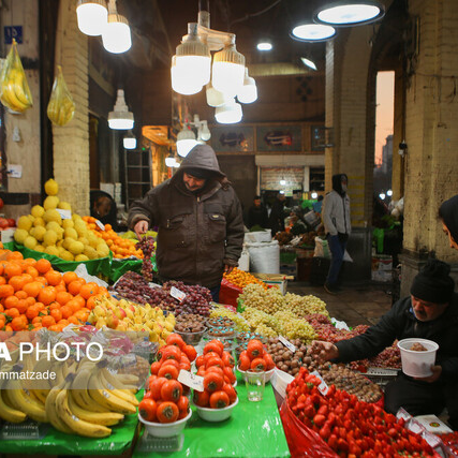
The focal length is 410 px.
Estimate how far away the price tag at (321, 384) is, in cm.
243.8
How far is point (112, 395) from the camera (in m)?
1.81
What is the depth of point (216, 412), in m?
1.95
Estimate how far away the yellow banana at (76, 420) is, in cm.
171.3
